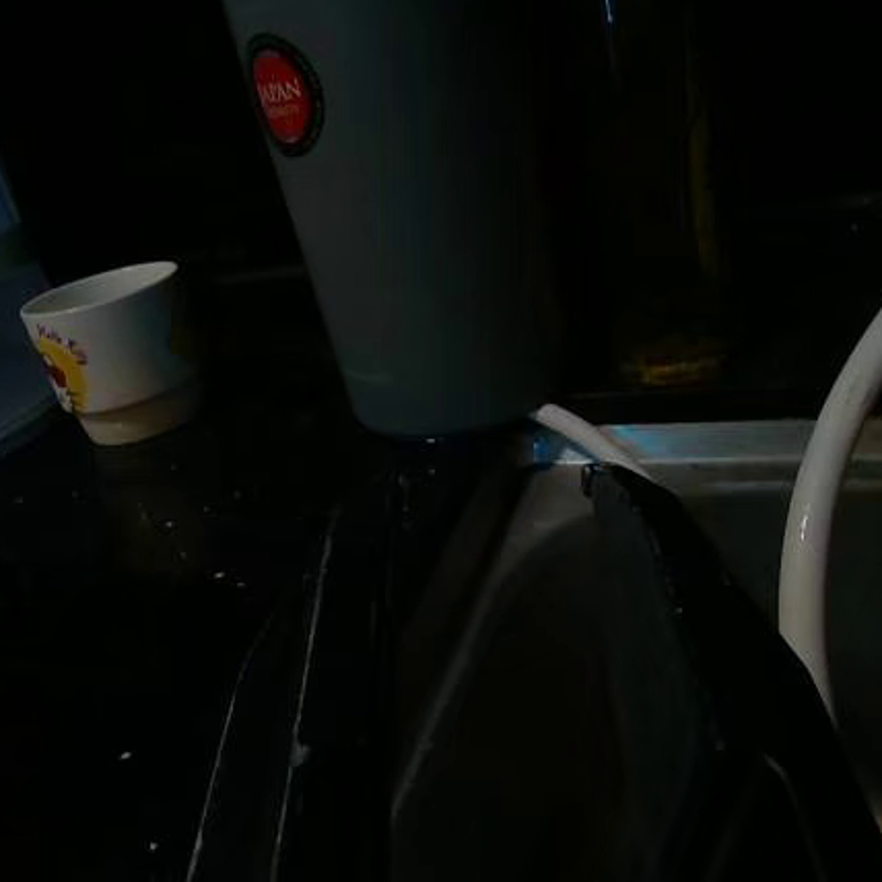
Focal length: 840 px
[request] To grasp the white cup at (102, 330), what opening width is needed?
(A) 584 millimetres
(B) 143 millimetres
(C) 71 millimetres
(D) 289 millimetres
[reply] (C)
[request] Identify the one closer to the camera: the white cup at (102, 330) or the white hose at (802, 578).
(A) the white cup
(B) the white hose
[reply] (B)
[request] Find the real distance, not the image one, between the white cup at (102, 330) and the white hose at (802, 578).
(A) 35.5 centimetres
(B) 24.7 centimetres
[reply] (A)
